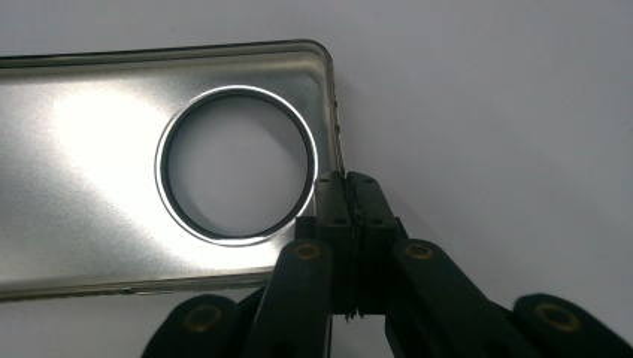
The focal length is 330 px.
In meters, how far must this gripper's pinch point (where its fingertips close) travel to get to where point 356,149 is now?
0.028

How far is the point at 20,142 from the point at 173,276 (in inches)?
2.73

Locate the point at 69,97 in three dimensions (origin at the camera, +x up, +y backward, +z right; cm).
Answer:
(2.8, -10.9, -8.3)

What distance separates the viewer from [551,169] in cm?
13.4

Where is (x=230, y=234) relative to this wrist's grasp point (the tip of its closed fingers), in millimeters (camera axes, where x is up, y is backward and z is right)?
(-11, -2, -39)

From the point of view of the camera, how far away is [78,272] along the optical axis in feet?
0.362

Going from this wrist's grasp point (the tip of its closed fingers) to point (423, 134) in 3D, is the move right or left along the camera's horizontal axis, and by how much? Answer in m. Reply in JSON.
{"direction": "right", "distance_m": 0.035}

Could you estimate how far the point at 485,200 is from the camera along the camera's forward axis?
0.425 ft

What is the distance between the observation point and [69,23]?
0.428 feet

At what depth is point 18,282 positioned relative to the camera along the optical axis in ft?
0.365

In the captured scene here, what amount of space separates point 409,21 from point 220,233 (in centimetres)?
12.0

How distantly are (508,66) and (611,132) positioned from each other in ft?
0.171

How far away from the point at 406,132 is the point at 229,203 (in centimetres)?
7.6

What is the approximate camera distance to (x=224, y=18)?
136mm

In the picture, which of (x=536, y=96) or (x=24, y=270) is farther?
(x=536, y=96)

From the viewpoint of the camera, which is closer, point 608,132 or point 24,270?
point 24,270

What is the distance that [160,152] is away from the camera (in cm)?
10.8

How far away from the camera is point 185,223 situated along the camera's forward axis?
10.7 cm

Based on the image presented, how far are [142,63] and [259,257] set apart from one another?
7.6 cm

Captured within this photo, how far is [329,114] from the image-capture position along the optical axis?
0.373 ft

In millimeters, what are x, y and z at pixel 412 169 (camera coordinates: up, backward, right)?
(4, -130, 39)

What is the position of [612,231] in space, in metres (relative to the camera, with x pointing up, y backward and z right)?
(-0.021, -0.131, 0.121)

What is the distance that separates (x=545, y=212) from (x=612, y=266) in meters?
0.033

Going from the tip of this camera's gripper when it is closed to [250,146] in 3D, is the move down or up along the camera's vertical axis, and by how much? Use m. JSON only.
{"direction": "up", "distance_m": 0.021}

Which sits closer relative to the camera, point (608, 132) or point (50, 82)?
point (50, 82)
